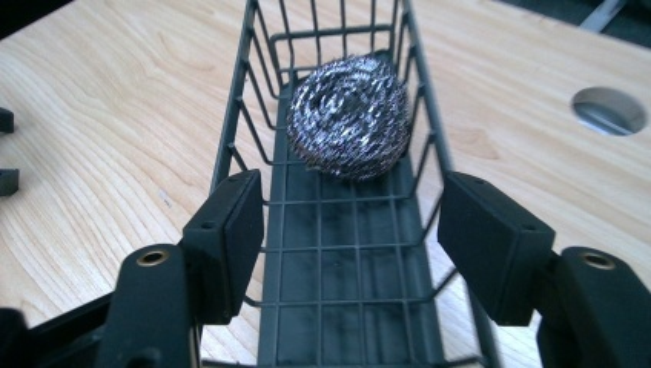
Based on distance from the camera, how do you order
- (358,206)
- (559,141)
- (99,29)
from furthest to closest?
1. (99,29)
2. (559,141)
3. (358,206)

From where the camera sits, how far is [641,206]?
21.3 cm

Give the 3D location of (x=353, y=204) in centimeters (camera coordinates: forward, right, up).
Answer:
(19.0, 1.6, -1.2)

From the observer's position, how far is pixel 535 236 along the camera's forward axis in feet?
0.226

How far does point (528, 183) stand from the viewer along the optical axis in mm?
228

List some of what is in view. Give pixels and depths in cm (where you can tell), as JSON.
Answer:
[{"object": "long dark wire basket", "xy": [252, 115]}, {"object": "shiny metal scrubbing ball", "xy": [350, 115], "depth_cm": 16.1}]

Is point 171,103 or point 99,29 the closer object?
point 171,103

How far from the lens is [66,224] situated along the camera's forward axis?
0.245 m

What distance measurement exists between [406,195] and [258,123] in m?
0.149

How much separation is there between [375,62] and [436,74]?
0.139 meters

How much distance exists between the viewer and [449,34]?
31.5 centimetres

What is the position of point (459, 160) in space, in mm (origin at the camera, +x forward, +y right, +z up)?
(243, 98, 17)

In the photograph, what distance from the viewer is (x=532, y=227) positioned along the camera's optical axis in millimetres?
71

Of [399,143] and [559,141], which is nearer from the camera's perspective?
[399,143]

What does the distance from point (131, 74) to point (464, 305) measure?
0.352 metres

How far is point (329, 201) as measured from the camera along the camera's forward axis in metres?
0.190

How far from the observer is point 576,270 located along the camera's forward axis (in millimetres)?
62

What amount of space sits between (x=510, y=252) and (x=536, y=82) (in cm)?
26.4
